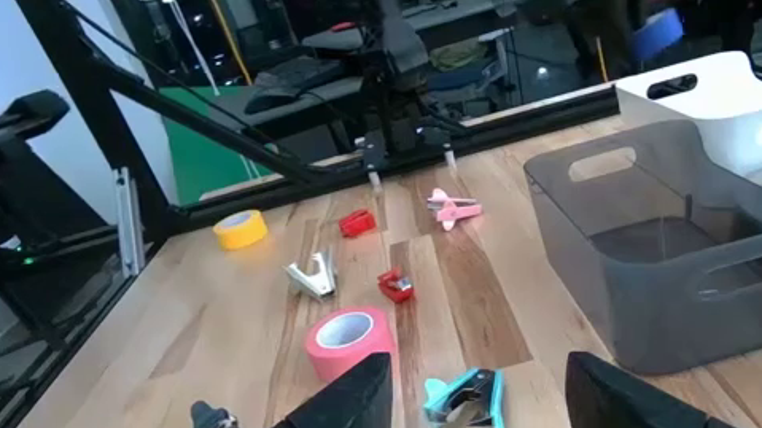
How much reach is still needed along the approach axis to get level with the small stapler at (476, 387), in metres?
0.169 m
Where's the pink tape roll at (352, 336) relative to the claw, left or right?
Left
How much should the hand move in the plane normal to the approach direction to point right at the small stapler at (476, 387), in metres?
Right by 0.011 m; down by 0.109 m
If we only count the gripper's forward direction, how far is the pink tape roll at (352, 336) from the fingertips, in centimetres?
25.0 cm
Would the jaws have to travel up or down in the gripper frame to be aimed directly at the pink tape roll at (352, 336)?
Down
